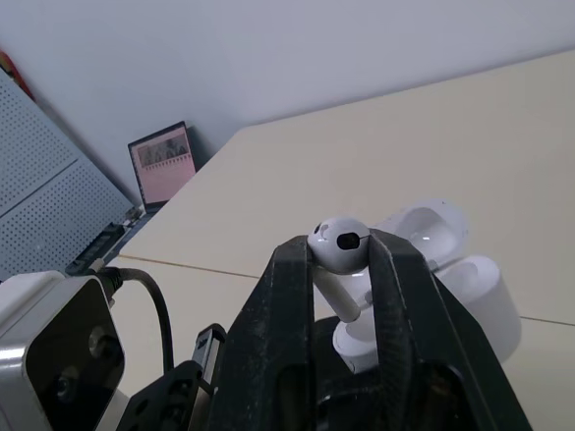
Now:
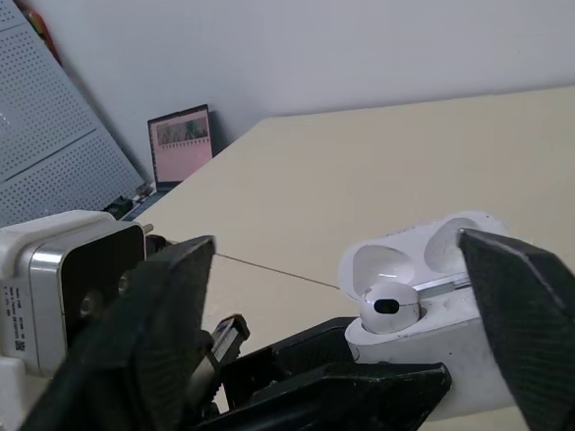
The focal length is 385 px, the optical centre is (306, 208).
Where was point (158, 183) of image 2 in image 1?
[146, 204]
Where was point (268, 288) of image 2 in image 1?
hidden
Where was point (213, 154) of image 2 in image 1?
[196, 170]
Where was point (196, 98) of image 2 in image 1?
[172, 116]
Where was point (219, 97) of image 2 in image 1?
[193, 114]
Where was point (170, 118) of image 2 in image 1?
[149, 139]
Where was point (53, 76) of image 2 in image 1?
[27, 112]
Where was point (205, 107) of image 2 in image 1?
[183, 124]
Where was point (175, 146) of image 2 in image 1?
[158, 166]
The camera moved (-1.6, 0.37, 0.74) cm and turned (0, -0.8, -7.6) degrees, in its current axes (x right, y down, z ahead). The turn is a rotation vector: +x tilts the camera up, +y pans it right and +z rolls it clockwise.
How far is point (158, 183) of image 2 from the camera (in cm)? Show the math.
Same point in image 1: (146, 204)
Lens distortion: small
With the camera's turn undone = (146, 204) rotated by (0, 0.8, 7.6) degrees = (154, 183)
Disparity in x = 154 − 158 = -4 px, too small to triangulate
Depth by eye ≈ 117.6 cm
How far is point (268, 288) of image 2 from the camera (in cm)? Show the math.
Same point in image 1: hidden, so can't triangulate
Depth by eye ≈ 40.2 cm
